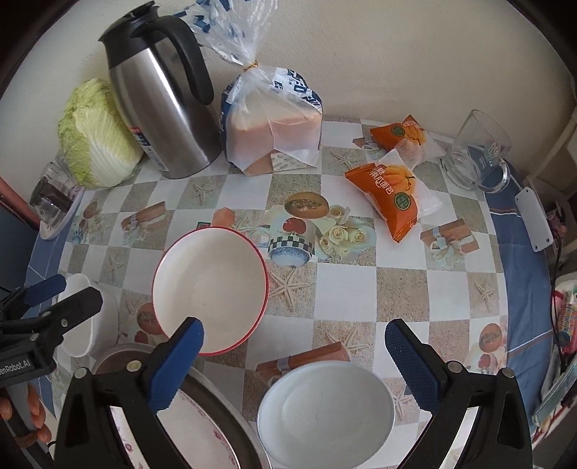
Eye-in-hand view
**Question:** distance between the surface at (x=126, y=277) and the surface at (x=326, y=223)? No need to be exact.
**Answer:** 11 inches.

**Question:** distance between the surface at (x=314, y=155) and the surface at (x=188, y=238)? No need to be exact.
**Answer:** 7 inches.

**Question:** distance between the surface at (x=152, y=244) and the surface at (x=261, y=432)? No need to be exact.
**Answer:** 10 inches.

**Question:** Say the depth of the surface at (x=126, y=277). No need to be exact.
**Answer:** 10 inches.

**Question:** What's the distance to the surface at (x=152, y=244) from the camera position? No need to be exact.
**Answer:** 10 inches.

**Question:** camera to the surface at (x=188, y=238) distance pls
No need to be exact.
**Answer:** 8 inches.

**Question:** Estimate how far from the lens the surface at (x=326, y=223) is. No need to be exact.
**Answer:** 10 inches.

**Question:** Tell me the distance from the camera to the surface at (x=261, y=432). No need to be exact.
**Answer:** 5 inches.

